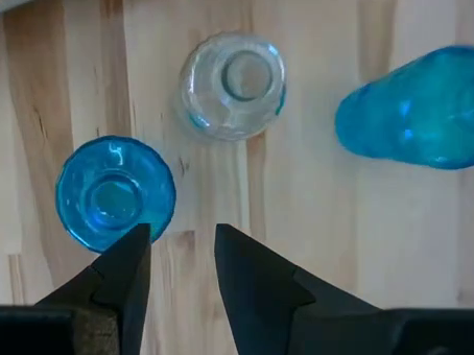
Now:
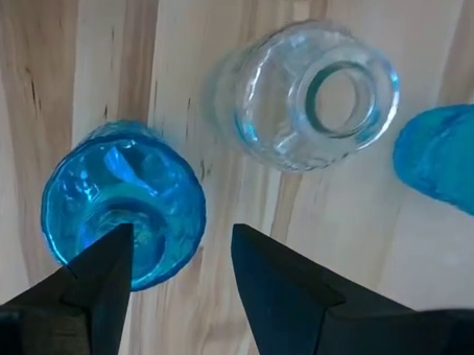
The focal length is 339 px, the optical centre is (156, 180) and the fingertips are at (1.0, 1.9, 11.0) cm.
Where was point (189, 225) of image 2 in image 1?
[160, 197]
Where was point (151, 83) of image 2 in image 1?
[129, 104]
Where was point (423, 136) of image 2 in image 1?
[351, 111]
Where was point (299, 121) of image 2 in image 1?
[223, 98]
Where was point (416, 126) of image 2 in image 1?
[346, 105]
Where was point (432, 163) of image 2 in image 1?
[361, 130]
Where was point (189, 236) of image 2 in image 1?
[162, 207]
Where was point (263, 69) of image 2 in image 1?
[196, 71]
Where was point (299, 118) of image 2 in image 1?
[223, 95]
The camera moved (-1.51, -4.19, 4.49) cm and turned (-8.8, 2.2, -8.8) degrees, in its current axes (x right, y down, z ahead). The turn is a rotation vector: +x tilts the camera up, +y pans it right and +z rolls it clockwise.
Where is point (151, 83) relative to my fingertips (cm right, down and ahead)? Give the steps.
In image 1: (129, 104)
Lens distortion: small
Corrected for the turn = (129, 104) rotated by (8.8, -2.2, 8.8) degrees = (131, 42)
Shift in y = 42 − 83 = -41 px
Pixels from centre = 42 − 180 = -138 px
Depth = (focal length × move down − pixels from centre × move ahead) ÷ shift = (339 × (-4.19) − (-138) × 4.49) ÷ (-41) = (-1420.41 − (-619.62)) ÷ (-41) = -800.79 ÷ (-41) = 19.5 cm
Right of the camera = (x − centre x) × depth ÷ focal length = (151 − 156) × 19.5 ÷ 339 = -0.3 cm
Down from the camera = (y − centre y) × depth ÷ focal length = (83 − 180) × 19.5 ÷ 339 = -5.6 cm
From the fingertips = (right, down, depth) − fingertips = (-0.3, -5.6, 19.5) − (1.0, 1.9, 11.0) = (-1.3, -7.5, 8.5) cm
Between the fingers? no
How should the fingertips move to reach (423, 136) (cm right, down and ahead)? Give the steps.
In image 1: (351, 111)
Lens distortion: small
Corrected for the turn = (351, 111) rotated by (8.8, -2.2, 8.8) degrees = (353, 88)
Shift in x = 353 − 423 = -70 px
Pixels from centre = 353 − 156 = 197 px
Depth = (focal length × move right − pixels from centre × move ahead) ÷ shift = (339 × (-1.51) − 197 × 4.49) ÷ (-70) = (-511.89 − 884.53) ÷ (-70) = -1396.42 ÷ (-70) = 19.9 cm
Right of the camera ≈ 15.9 cm
Down from the camera ≈ -2.7 cm
From the fingertips = (right, down, depth) − fingertips = (15.9, -2.7, 19.9) − (1.0, 1.9, 11.0) = (14.9, -4.6, 8.9) cm
Between the fingers? no
